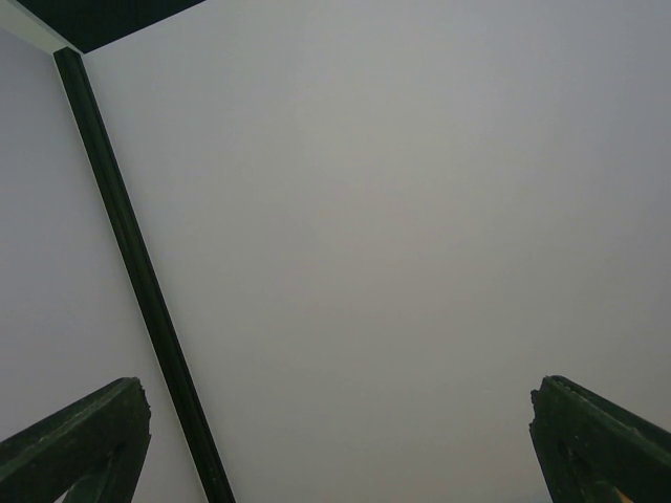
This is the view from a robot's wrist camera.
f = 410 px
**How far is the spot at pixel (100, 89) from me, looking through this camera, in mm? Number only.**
653

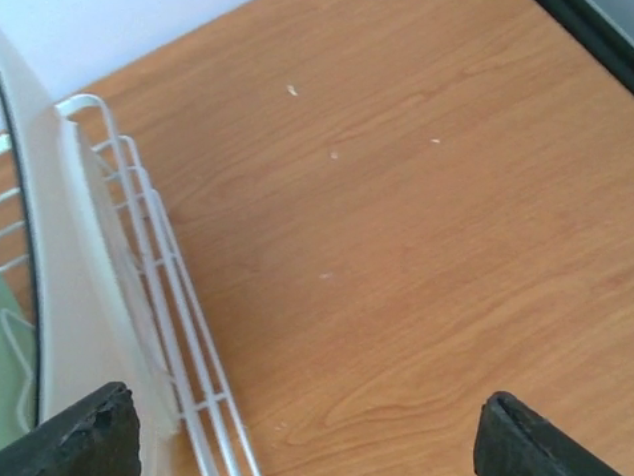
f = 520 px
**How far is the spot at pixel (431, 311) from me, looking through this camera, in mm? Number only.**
336

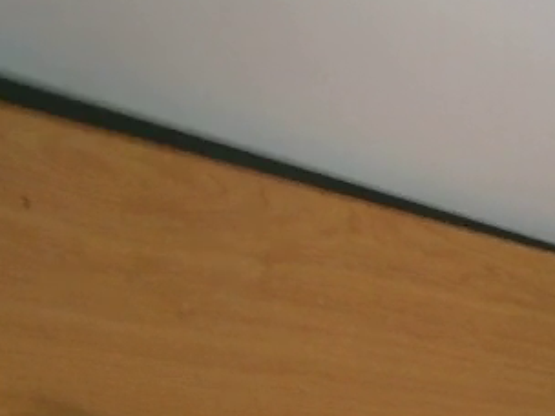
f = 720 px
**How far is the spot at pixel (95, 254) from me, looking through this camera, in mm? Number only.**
401

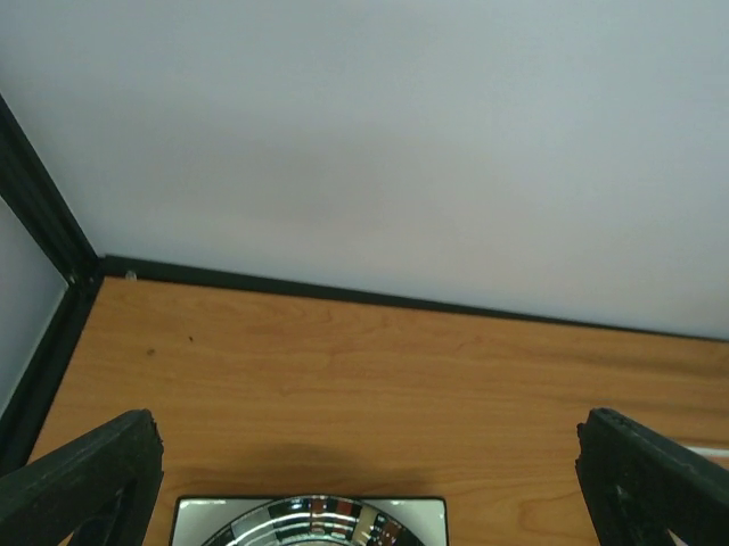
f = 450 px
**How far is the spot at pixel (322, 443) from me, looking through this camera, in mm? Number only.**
400

